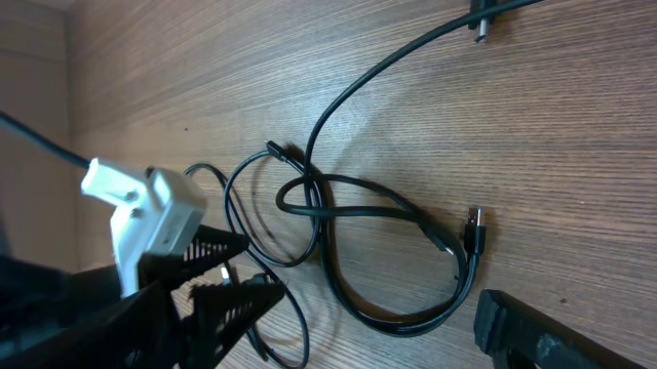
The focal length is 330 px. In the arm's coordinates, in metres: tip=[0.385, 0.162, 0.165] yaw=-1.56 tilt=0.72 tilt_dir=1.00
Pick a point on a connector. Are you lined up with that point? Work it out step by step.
Connector: pixel (475, 229)
Spot straight below the gripper: (470, 223)
Error right in the image: about 0.004 m
Error up in the image: about -0.003 m
Image right, in the arm's axes = (cos(yaw), sin(yaw)) = (cos(-1.56), sin(-1.56)) = (0.011, -1.000)
Image up, in the arm's axes = (-sin(yaw), cos(yaw)) = (1.000, 0.011)
Move = error right * image right + error up * image up = 0.004 * (0.011, -1.000) + (-0.003) * (1.000, 0.011) = (-0.003, -0.004) m
Target = tip + move = (0.385, 0.162) + (-0.003, -0.004) = (0.382, 0.158) m
Distance to move = sqrt((-0.003)^2 + (-0.004)^2) = 0.005 m
Lined up (within 0.02 m)? 0.005 < 0.02, so yes
